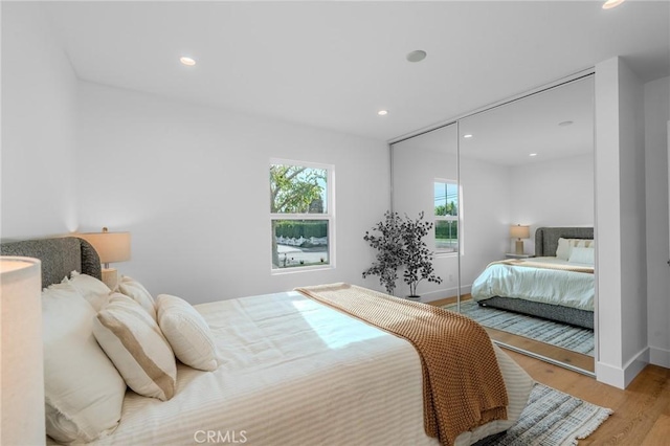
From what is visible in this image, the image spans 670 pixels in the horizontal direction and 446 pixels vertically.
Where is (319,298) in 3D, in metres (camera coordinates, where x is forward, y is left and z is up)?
(2.44, 0.12, -0.62)

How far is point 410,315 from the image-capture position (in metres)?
1.97

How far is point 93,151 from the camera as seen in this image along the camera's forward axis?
2646mm

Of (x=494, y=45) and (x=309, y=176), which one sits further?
(x=309, y=176)

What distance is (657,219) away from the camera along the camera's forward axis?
2.58 m

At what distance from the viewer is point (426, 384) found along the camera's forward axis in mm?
1428

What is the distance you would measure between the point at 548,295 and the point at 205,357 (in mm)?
3109

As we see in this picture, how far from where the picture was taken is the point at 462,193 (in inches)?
137

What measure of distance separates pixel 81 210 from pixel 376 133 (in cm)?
341

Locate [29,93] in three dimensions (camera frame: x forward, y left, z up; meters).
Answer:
(1.54, 1.57, 0.66)

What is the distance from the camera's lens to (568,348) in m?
2.68

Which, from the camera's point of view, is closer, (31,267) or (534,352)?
(31,267)

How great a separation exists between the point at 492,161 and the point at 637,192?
1197mm

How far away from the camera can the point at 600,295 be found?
2.37m

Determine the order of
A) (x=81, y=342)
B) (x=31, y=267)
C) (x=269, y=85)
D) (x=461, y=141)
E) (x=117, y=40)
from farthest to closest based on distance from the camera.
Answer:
(x=461, y=141) → (x=269, y=85) → (x=117, y=40) → (x=81, y=342) → (x=31, y=267)

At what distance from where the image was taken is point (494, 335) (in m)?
3.21

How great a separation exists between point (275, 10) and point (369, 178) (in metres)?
2.79

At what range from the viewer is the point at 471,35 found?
201 centimetres

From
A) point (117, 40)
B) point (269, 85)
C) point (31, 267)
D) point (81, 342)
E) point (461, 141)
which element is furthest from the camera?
point (461, 141)

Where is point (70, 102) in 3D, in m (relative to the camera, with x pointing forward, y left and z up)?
(2.31, 2.05, 0.94)

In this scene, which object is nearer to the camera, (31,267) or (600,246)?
(31,267)

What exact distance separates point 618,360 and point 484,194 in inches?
70.4

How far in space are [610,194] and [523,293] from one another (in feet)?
4.25
